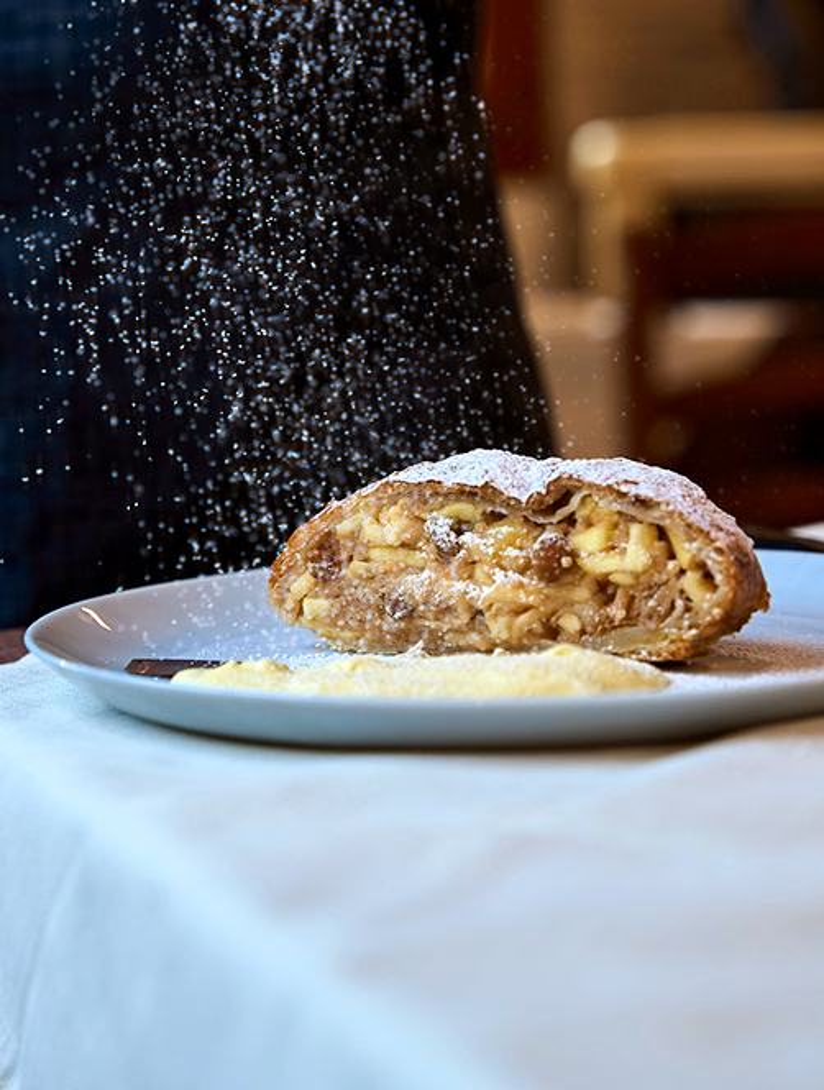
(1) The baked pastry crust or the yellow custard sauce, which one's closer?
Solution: yellow custard sauce
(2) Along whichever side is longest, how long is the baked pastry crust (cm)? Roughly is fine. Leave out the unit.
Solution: 14
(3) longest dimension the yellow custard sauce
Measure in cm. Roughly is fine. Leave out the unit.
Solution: 11
